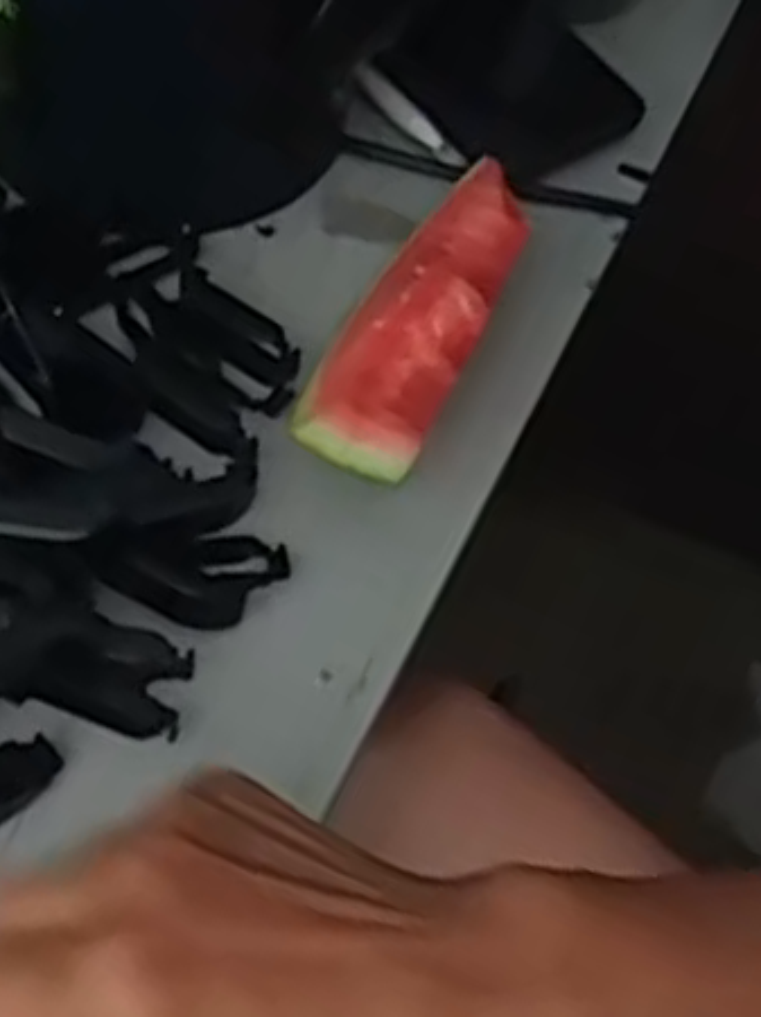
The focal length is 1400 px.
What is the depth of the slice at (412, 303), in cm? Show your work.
Endpoints: (497, 162), (336, 464)
True span ≈ 11.2 cm
Span in the image = √((497 − 336)² + (464 − 162)²) = 342 px
Distance = focal length × true span / span in the image = 1400 × 11.2 / 342 = 45.8 cm
